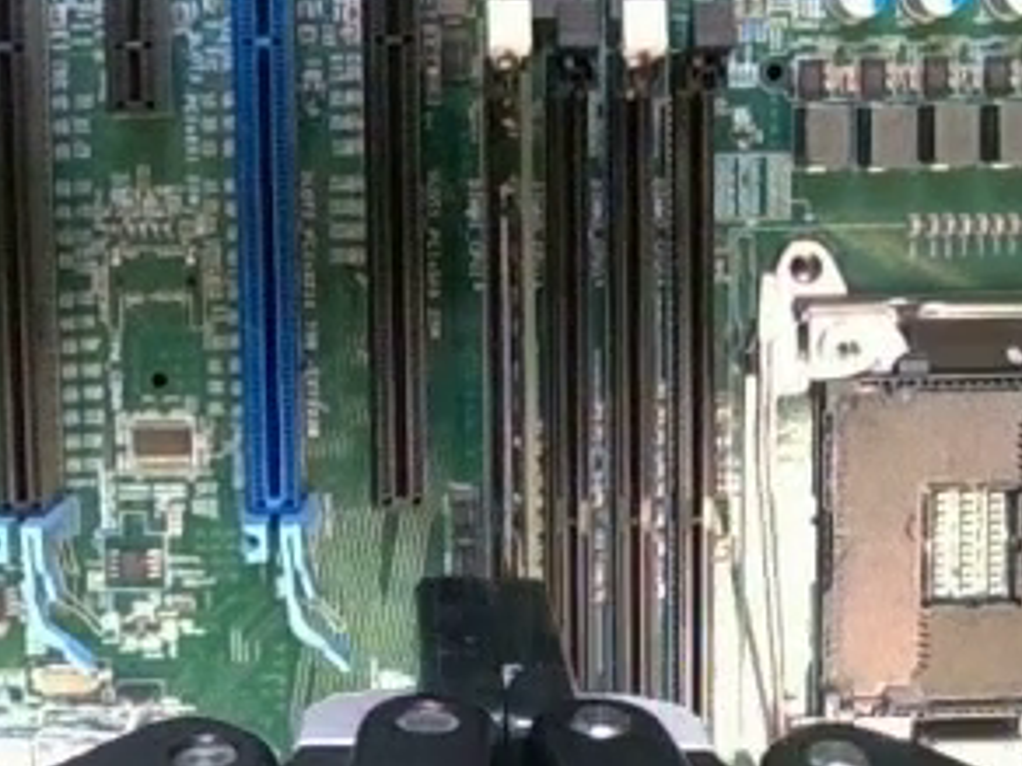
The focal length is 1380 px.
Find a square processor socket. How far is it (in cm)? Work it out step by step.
Position in the image: (964, 491)
Edges: (968, 709), (973, 383)
Size in the image = sqrt((973 - 968)**2 + (709 - 383)**2) = 326 px
Real size ~ 5.5 cm
Distance = focal length * real size / size in the image = 1380 * 5.5 / 326 = 23.3 cm
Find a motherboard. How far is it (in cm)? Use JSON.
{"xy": [218, 169], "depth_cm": 22.8}
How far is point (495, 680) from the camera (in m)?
0.128
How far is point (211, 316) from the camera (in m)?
0.229
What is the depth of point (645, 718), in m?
0.117
